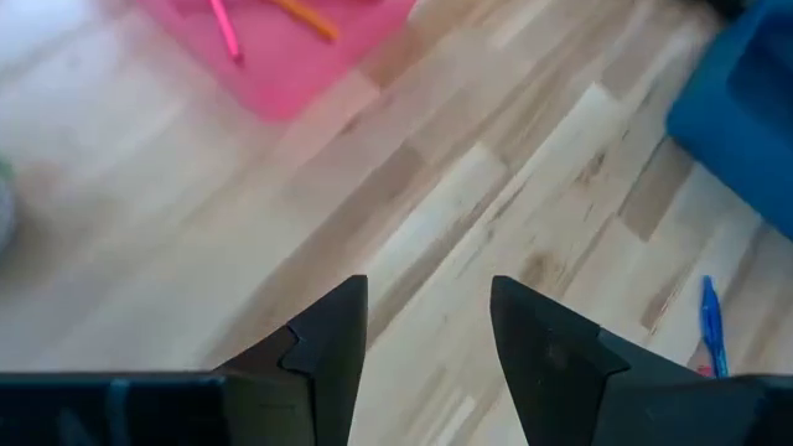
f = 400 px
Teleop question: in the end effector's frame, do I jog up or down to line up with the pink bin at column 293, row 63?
up
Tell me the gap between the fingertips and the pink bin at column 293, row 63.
0.286 m
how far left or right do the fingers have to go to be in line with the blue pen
0.271 m to the right
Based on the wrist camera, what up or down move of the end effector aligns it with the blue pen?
0.139 m down
